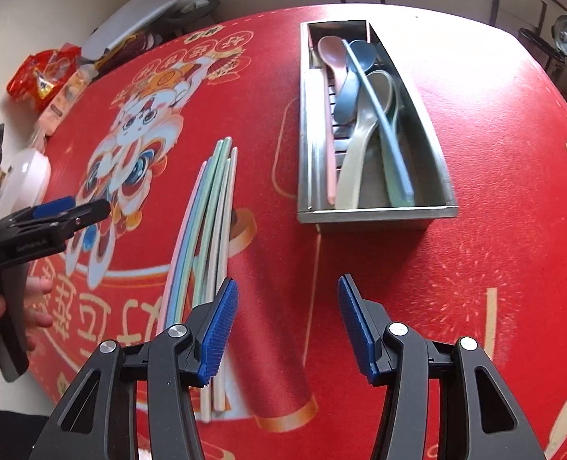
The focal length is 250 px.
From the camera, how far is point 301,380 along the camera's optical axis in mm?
142

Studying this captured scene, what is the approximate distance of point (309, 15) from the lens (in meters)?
0.320

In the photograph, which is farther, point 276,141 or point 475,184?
point 276,141

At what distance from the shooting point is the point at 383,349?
0.070 meters

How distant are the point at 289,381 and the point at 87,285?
0.249 m

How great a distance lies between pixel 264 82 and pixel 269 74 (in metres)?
0.018

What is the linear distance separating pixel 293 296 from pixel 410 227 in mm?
93

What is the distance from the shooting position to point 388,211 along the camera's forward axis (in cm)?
12.8

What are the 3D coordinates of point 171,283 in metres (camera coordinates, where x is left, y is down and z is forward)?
(0.092, 0.044, 0.186)

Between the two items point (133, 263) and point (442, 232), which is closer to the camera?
point (442, 232)

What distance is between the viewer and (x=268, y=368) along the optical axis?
0.491 ft

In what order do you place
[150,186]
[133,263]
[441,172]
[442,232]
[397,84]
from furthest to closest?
[150,186] > [133,263] > [397,84] > [442,232] > [441,172]

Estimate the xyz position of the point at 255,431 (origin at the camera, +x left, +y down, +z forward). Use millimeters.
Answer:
(20, 146, 133)

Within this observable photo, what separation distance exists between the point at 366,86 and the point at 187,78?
0.285 m

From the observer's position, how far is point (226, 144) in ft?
0.727

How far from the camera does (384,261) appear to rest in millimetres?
157

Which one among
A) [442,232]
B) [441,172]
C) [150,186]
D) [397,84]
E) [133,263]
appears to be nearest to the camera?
[441,172]

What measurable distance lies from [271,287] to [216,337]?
0.289 feet

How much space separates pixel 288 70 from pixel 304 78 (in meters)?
0.099

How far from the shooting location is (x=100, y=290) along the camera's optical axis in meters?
0.209

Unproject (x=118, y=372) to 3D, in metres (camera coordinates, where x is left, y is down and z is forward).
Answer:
(0.052, 0.045, 0.055)

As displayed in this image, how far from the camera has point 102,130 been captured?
1.117ft

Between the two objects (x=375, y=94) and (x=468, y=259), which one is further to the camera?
(x=375, y=94)
